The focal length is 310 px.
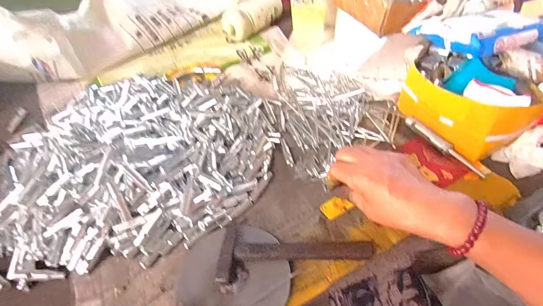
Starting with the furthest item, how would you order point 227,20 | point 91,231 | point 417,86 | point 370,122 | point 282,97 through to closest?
point 227,20, point 282,97, point 370,122, point 417,86, point 91,231

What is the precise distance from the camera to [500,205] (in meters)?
0.386

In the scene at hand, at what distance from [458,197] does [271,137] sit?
27.0cm

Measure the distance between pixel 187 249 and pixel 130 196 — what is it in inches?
3.73

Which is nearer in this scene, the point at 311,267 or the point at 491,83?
the point at 311,267

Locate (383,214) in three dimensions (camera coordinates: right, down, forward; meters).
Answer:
(0.126, 0.068, 0.335)

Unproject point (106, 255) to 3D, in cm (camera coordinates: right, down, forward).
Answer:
(-20.3, 12.6, 38.9)

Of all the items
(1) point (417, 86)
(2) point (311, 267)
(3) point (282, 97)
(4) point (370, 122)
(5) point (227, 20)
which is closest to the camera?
(2) point (311, 267)

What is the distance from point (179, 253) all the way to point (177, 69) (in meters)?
0.393

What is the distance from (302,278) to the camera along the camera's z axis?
345 mm

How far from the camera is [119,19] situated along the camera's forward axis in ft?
2.133

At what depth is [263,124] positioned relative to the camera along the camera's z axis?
47.8cm

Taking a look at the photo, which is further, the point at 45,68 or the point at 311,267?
the point at 45,68

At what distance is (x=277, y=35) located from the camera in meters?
0.671

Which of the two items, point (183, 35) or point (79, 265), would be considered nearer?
point (79, 265)

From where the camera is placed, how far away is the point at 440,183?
1.326 feet

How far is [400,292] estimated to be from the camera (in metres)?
0.413

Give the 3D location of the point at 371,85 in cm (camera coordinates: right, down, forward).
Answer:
(18.3, -12.3, 54.5)

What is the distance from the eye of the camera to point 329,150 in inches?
18.21

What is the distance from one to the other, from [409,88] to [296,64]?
233 millimetres

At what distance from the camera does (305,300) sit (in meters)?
0.330

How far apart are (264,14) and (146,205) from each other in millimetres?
485

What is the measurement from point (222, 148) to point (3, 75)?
1.635 feet
